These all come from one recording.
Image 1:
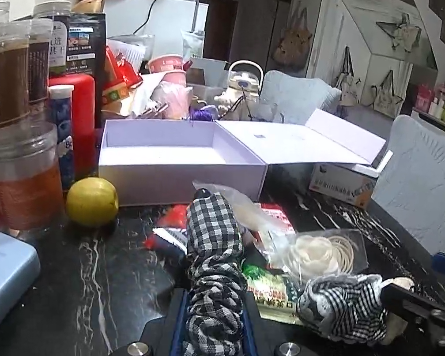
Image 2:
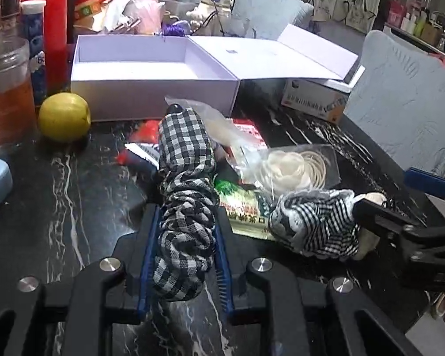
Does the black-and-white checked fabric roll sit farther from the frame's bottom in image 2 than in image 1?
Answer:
Yes
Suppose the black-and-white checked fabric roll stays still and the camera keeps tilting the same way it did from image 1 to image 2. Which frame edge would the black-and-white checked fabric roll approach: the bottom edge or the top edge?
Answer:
The top edge
